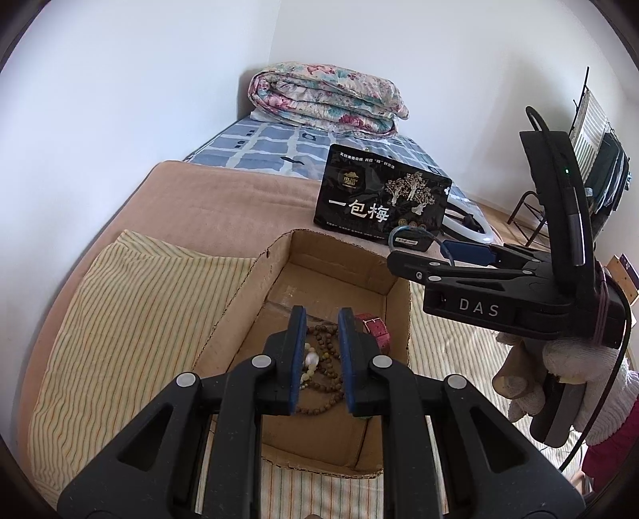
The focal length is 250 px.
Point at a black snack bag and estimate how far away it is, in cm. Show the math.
Location: (380, 196)
Edges: (371, 240), (393, 159)
Span in the image = √((393 - 371)² + (240 - 159)²) = 84 px
True span ≈ 15.0 cm
Depth = focal length · true span / span in the image = 250 · 15.0 / 84 = 44.6 cm
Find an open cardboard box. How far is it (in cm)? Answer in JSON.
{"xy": [395, 304], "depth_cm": 30.0}
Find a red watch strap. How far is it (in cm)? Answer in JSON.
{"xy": [376, 325], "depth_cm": 23.7}
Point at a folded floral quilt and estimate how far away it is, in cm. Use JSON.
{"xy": [324, 100], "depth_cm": 95.8}
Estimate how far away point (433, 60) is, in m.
1.108
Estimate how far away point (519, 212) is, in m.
1.692
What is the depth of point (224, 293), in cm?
29.2
